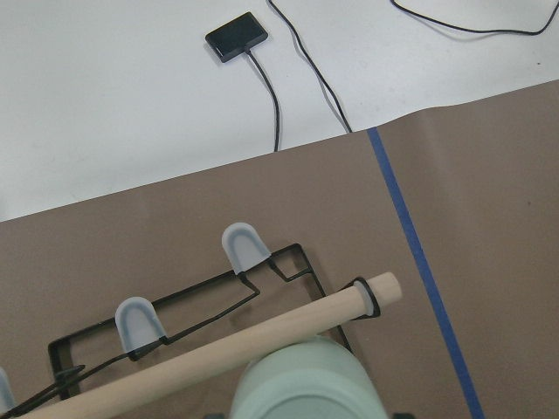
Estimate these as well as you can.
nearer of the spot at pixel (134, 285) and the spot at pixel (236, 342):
The spot at pixel (236, 342)
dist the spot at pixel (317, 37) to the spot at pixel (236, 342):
49cm
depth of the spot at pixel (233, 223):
38cm
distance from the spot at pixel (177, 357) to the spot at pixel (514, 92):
41cm
